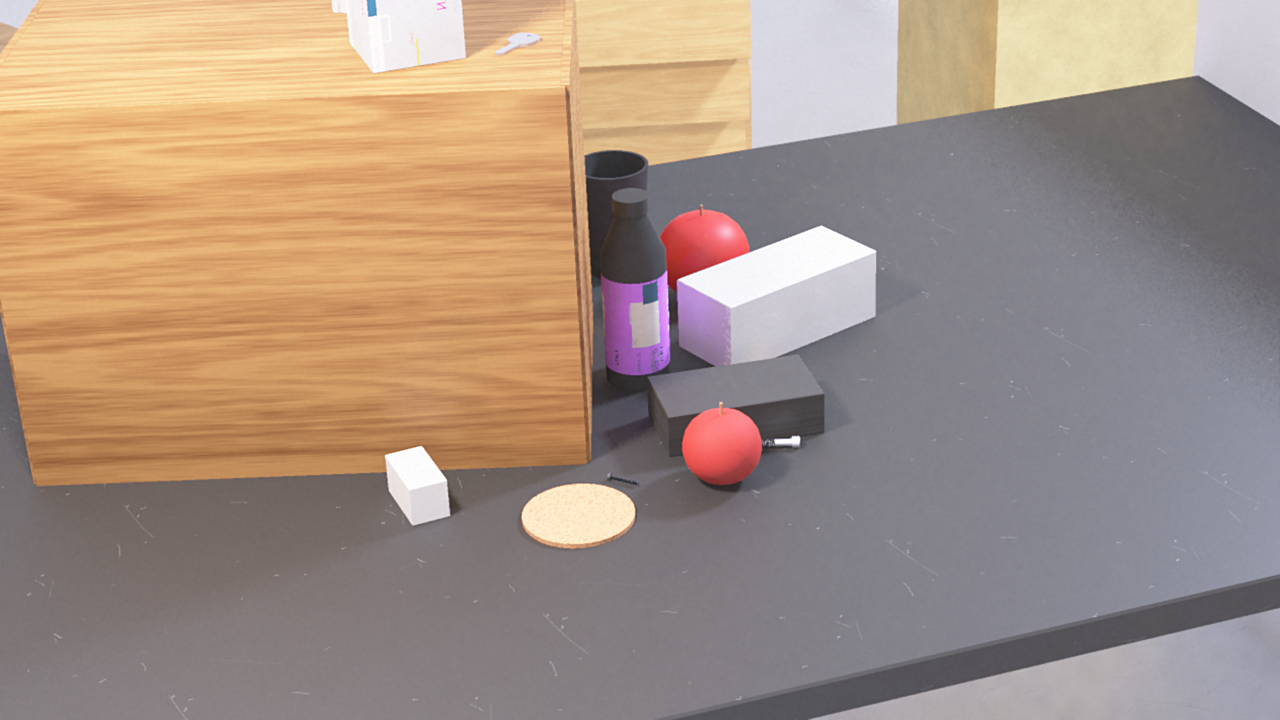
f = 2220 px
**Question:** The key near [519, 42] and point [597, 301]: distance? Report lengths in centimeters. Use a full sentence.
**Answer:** The distance separating the key near [519, 42] and point [597, 301] is roughly 38 cm.

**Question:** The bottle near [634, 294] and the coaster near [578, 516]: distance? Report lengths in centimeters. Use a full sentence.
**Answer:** The distance separating the bottle near [634, 294] and the coaster near [578, 516] is roughly 22 cm.

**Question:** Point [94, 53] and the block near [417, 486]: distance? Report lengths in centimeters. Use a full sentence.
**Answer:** The distance separating point [94, 53] and the block near [417, 486] is roughly 42 cm.

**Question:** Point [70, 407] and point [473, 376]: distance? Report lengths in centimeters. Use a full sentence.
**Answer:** The distance separating point [70, 407] and point [473, 376] is roughly 32 cm.

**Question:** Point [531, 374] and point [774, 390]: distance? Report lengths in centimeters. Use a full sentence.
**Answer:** The distance separating point [531, 374] and point [774, 390] is roughly 20 cm.

